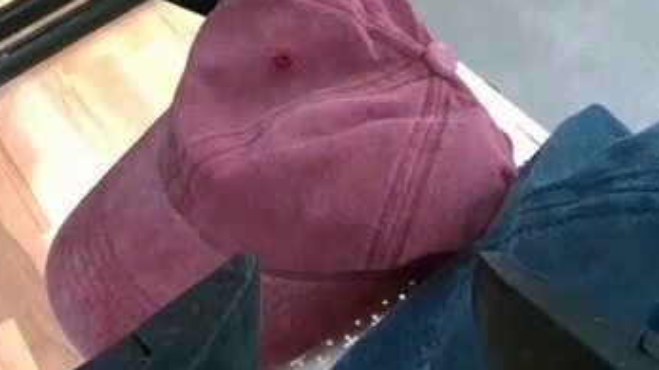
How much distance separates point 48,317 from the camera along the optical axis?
1.455 feet

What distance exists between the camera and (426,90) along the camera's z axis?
0.252 metres

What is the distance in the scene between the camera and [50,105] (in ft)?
1.781

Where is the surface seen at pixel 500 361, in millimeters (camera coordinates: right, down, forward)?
(26, 27, 95)

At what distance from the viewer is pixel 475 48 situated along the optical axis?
162.8cm

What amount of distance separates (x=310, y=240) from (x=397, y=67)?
3.35 inches

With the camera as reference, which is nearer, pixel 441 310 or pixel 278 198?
pixel 441 310

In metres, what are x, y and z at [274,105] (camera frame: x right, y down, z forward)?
(-0.023, -0.033, 0.256)

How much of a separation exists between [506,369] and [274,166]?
14.8 cm

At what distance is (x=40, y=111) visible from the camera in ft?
1.771

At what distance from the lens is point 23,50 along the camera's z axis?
1.850 feet

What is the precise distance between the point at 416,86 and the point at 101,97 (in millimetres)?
377

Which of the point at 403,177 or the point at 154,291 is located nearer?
the point at 403,177

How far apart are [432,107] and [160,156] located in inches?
4.66

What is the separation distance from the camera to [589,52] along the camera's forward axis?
1.588m

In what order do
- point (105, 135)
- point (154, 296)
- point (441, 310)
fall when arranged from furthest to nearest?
point (105, 135)
point (154, 296)
point (441, 310)

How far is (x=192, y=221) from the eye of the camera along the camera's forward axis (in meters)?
0.252
